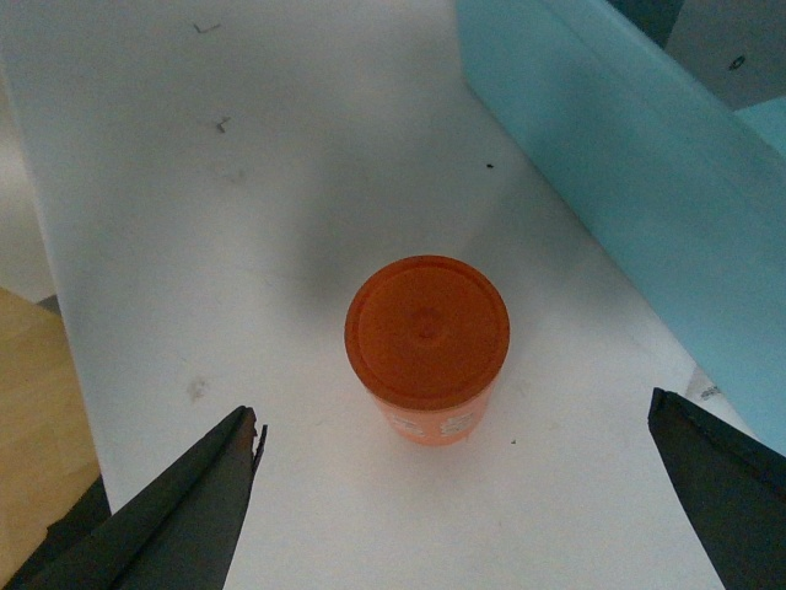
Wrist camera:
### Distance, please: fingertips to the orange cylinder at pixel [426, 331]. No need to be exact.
About 35mm from the orange cylinder at pixel [426, 331].

